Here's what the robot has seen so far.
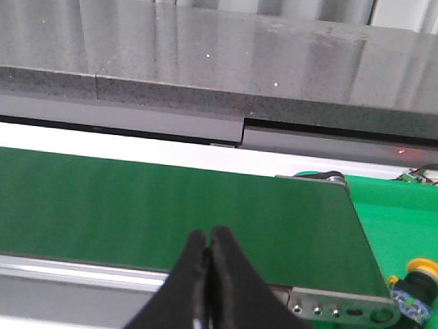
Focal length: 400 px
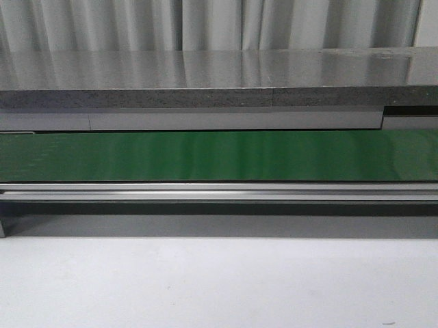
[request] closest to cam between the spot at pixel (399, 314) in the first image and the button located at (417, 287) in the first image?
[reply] the spot at pixel (399, 314) in the first image
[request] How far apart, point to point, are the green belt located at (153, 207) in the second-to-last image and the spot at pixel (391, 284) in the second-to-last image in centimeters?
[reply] roughly 22.7 cm
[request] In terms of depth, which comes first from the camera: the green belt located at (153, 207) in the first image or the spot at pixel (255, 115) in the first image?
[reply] the green belt located at (153, 207) in the first image
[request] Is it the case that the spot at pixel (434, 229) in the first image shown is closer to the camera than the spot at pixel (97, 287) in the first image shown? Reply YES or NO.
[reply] NO
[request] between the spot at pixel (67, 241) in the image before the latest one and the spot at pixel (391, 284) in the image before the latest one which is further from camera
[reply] the spot at pixel (391, 284) in the image before the latest one
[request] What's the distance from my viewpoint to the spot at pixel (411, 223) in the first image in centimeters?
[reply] roughly 49.0 cm
